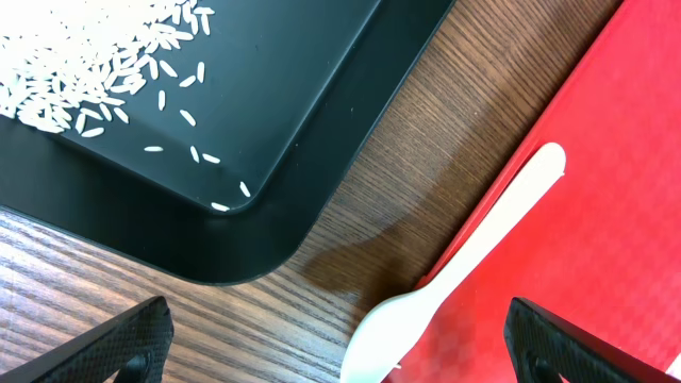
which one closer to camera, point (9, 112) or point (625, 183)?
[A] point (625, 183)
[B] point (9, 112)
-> B
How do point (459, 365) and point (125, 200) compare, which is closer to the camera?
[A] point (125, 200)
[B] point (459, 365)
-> A
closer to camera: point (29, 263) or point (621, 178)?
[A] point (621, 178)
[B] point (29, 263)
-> B
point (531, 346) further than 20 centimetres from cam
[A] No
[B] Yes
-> A
